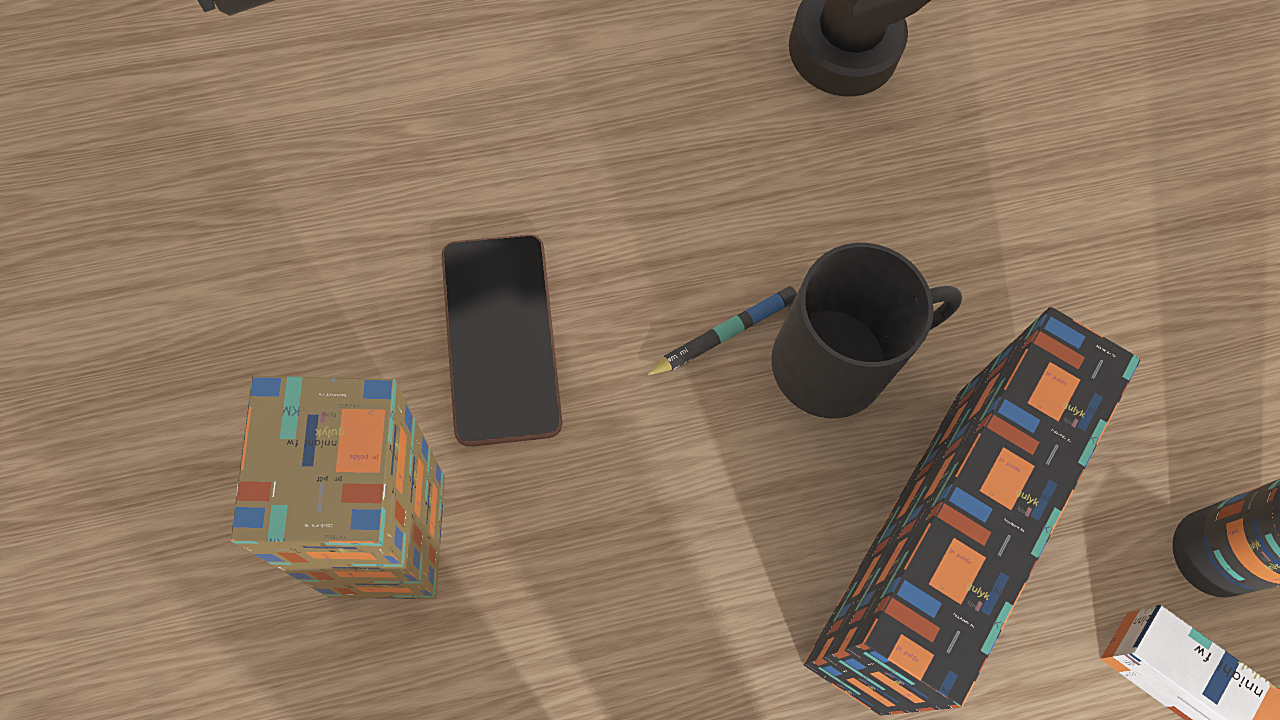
camera-to-marker located at (725, 330) distance ... 30.4 inches
the marker located at (725, 330) distance from the box located at (973, 521) ... 9.7 inches
closest between the phone located at (500, 341) and the surface at (1067, 384) ... the surface at (1067, 384)
